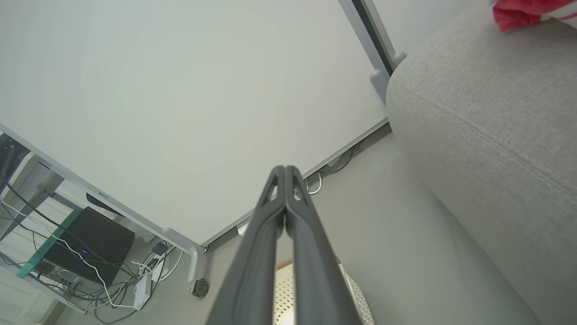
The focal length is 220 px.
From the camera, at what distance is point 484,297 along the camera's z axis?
36.3cm

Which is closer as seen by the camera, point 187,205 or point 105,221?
point 187,205

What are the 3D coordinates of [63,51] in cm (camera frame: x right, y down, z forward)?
(-56.5, -27.6, 52.6)

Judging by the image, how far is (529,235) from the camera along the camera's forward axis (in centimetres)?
17.2

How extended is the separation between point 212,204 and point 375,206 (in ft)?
1.875

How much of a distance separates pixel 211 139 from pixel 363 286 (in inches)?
22.89

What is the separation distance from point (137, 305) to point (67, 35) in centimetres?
118.6

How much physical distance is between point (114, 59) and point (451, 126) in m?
0.735

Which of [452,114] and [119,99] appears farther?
[119,99]

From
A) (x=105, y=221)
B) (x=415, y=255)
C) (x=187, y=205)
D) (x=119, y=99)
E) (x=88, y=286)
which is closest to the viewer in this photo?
(x=415, y=255)

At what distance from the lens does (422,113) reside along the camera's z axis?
0.300 m

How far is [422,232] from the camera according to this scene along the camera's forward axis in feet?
1.646

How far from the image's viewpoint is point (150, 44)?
1.786 feet

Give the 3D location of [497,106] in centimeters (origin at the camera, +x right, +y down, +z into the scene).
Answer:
(20.3, -5.2, 20.3)

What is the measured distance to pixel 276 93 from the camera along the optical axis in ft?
2.109

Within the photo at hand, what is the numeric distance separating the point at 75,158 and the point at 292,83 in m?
0.724

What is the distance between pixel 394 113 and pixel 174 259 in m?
1.282

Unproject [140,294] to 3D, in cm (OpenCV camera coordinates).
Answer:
(-75.5, 69.0, 110.8)

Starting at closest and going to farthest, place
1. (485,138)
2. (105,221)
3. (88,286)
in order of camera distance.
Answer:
(485,138)
(88,286)
(105,221)

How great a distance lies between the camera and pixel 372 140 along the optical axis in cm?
81.6

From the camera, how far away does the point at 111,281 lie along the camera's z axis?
4.948 feet

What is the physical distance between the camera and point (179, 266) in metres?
1.108

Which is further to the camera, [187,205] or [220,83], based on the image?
[187,205]
